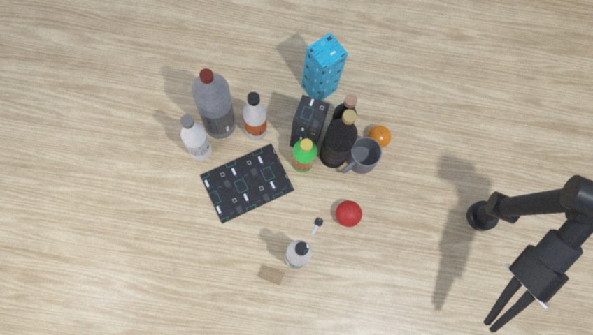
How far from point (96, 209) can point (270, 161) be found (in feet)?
1.566

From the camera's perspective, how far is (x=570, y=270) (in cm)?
131.1

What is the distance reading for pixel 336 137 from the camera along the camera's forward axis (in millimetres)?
1153

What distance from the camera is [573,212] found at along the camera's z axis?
34.90 inches

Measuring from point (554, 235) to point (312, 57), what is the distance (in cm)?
66.3

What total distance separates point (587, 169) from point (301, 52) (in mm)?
886

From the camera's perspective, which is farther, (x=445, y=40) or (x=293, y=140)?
(x=445, y=40)

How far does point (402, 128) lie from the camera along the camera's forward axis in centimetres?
139.4

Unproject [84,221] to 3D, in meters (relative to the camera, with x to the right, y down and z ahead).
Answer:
(-0.555, 0.142, 1.278)

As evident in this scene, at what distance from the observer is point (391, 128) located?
1.393m

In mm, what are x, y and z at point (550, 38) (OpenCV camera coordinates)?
(782, -397, 1499)

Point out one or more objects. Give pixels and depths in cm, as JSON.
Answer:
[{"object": "book", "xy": [247, 183], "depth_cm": 131.9}, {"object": "box", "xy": [323, 67], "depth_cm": 118.6}, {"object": "bottle", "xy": [254, 117], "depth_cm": 121.1}]

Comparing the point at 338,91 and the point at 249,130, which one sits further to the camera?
the point at 338,91

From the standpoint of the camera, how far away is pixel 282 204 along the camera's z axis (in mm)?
1317

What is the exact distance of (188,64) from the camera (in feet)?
4.634

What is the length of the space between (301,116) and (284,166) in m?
0.217

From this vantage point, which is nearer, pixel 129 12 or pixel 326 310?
pixel 326 310

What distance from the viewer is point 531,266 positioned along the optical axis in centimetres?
94.8
